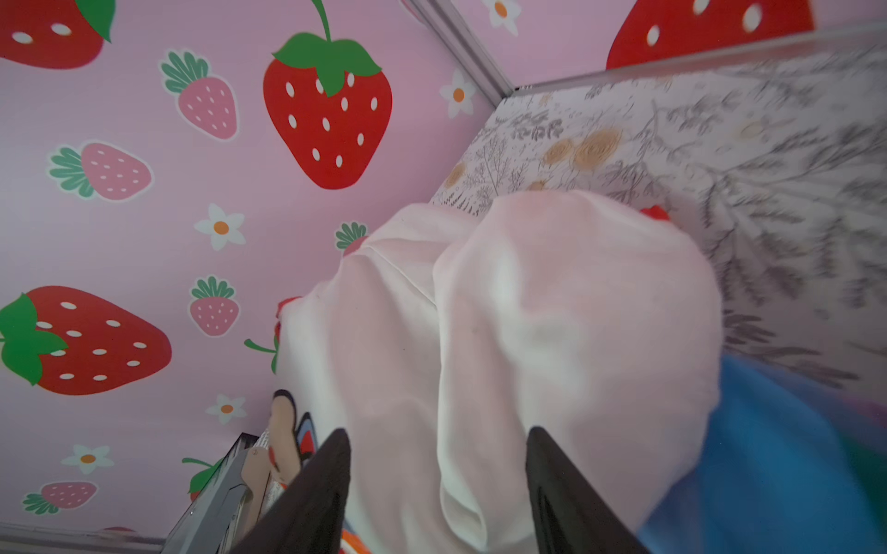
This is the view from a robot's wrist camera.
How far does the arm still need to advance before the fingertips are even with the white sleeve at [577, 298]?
approx. 44 mm
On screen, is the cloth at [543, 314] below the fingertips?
no
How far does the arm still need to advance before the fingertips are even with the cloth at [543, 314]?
approx. 41 mm
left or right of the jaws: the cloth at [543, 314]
right
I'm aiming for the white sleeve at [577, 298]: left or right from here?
right
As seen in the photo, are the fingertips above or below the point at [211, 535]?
above
